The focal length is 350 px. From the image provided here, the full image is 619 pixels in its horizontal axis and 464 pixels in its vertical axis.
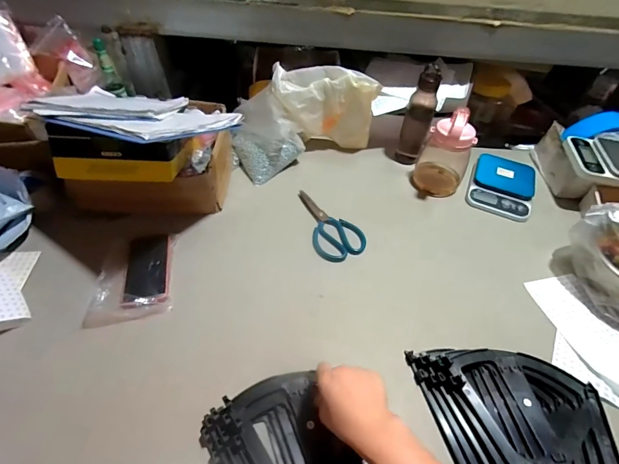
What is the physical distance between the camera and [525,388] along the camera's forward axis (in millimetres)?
535

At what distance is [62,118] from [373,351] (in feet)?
2.192

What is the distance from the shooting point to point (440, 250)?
2.581 feet

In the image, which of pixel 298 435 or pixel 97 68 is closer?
pixel 298 435

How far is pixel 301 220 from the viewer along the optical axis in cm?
79.2

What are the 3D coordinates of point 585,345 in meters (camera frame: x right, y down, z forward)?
(0.491, 0.203, 0.629)

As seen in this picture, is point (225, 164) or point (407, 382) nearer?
point (407, 382)

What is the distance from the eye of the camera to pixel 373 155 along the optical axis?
0.978m

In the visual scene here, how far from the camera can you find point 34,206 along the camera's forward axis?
71.0 cm

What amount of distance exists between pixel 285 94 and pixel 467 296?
2.006 ft

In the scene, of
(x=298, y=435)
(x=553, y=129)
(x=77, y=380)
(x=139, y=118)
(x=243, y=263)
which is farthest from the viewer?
(x=553, y=129)

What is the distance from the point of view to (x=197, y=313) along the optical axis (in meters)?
0.637

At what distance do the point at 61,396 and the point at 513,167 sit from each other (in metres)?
1.071

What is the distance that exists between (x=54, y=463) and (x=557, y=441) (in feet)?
2.236

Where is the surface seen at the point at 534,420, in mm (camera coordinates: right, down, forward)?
(325, 272, 509)

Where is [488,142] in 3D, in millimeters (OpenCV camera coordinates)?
(558, -278, 1099)

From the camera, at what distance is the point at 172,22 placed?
2.643ft

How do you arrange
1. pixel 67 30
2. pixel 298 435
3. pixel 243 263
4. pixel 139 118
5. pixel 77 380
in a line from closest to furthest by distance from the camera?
pixel 298 435 < pixel 77 380 < pixel 139 118 < pixel 243 263 < pixel 67 30

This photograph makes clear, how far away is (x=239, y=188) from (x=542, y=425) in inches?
28.50

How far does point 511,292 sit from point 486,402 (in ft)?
0.810

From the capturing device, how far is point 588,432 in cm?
50.1

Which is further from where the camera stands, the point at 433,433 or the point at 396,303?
the point at 396,303

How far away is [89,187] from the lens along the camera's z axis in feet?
2.510
